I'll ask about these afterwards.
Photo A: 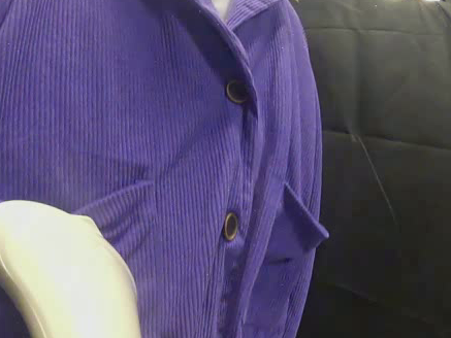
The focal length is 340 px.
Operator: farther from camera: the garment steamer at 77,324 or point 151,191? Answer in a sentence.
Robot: Of the garment steamer at 77,324 and point 151,191, the more remote from the camera is point 151,191.
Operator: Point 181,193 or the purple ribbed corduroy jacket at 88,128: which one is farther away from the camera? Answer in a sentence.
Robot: Comparing point 181,193 with the purple ribbed corduroy jacket at 88,128, the object at greater depth is point 181,193.
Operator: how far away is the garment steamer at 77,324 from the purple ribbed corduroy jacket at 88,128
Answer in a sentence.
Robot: The estimated distance from the garment steamer at 77,324 to the purple ribbed corduroy jacket at 88,128 is 0.141 m.
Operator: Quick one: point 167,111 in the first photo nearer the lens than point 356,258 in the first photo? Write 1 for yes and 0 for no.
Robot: 1
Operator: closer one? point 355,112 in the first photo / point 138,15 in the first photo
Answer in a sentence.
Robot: When point 355,112 in the first photo and point 138,15 in the first photo are compared by distance to the camera, the closer is point 138,15 in the first photo.
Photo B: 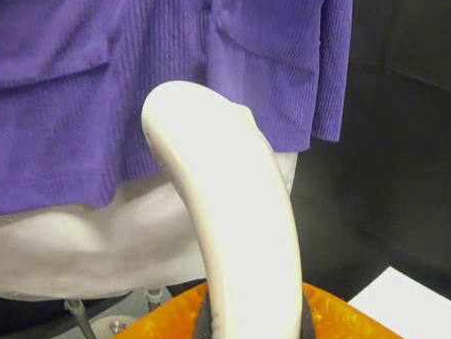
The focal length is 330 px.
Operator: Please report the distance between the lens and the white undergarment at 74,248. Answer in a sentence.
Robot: From the lens, the white undergarment at 74,248 is about 0.178 m away.
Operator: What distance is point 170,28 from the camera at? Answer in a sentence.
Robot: Point 170,28 is at a depth of 0.154 m.
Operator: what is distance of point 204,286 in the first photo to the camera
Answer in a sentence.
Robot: Looking through the camera, point 204,286 in the first photo is about 0.235 m away.
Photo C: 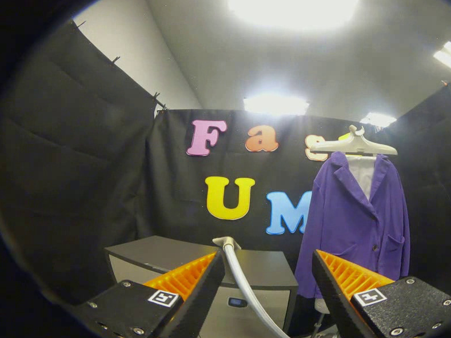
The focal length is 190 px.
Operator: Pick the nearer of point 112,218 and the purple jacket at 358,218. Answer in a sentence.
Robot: In this photo, of point 112,218 and the purple jacket at 358,218, the one closer to the camera is the purple jacket at 358,218.
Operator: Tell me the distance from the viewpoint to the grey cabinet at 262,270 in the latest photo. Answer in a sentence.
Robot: From the lens, the grey cabinet at 262,270 in the latest photo is about 0.446 m away.
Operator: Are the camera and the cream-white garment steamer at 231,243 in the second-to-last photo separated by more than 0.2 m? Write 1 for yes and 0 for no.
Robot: 0
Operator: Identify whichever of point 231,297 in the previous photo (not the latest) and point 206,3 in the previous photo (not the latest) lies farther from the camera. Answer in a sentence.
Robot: Measured from the camera, the farther of point 231,297 in the previous photo (not the latest) and point 206,3 in the previous photo (not the latest) is point 206,3 in the previous photo (not the latest).
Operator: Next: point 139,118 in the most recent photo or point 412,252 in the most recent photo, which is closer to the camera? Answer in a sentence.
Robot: Of point 139,118 in the most recent photo and point 412,252 in the most recent photo, the shallower in depth is point 412,252 in the most recent photo.
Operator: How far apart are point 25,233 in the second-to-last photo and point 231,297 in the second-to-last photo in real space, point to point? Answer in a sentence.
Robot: The distance of point 25,233 in the second-to-last photo from point 231,297 in the second-to-last photo is about 0.128 m.
